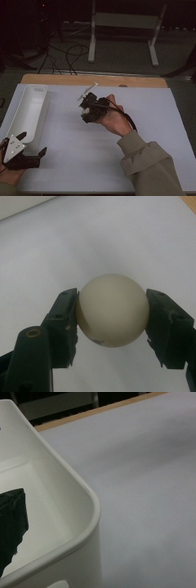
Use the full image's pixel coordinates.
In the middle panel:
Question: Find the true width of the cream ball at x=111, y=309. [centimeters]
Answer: 3.7

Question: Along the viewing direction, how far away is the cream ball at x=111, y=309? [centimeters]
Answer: 8.7

